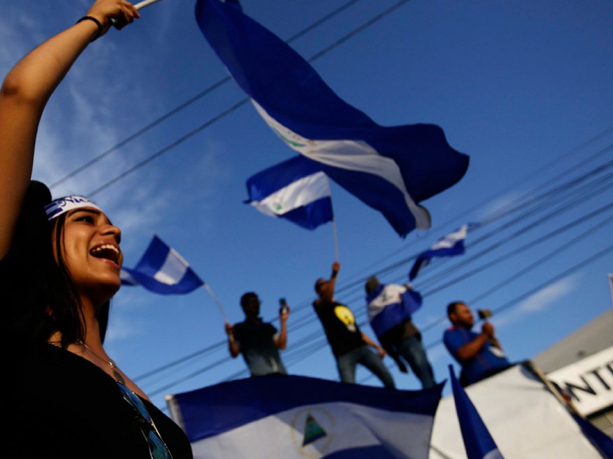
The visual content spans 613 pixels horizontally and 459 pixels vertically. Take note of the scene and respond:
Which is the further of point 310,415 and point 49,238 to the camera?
point 310,415

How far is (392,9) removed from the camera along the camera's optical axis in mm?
8535

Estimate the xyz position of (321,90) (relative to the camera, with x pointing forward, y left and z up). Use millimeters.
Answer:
(4386, -125, 1184)

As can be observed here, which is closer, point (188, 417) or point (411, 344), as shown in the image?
point (188, 417)

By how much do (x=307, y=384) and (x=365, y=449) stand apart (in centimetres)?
59

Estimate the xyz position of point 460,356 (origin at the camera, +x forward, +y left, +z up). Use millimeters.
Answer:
(5496, -1606, -1334)

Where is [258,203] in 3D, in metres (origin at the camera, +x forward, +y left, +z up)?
(6.33, 0.59, 0.32)

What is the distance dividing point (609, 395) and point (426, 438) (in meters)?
10.8

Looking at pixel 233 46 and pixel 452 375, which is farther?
pixel 233 46

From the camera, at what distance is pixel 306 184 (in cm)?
644

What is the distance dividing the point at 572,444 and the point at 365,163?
273 centimetres

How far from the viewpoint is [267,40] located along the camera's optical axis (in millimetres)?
4347

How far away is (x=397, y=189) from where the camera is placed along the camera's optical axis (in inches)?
179

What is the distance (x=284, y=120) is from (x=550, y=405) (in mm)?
3176

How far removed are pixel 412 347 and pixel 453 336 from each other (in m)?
0.79

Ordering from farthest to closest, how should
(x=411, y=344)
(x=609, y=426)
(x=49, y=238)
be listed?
(x=609, y=426), (x=411, y=344), (x=49, y=238)

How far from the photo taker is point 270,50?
4360mm

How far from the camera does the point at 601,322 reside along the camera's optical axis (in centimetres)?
2218

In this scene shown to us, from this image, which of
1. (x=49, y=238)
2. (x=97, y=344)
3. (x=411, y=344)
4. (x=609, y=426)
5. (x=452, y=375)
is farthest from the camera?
(x=609, y=426)

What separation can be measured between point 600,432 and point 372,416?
190cm

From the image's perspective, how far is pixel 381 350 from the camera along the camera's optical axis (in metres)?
6.77

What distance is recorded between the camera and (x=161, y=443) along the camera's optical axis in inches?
42.1

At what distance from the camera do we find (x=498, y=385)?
4.42m
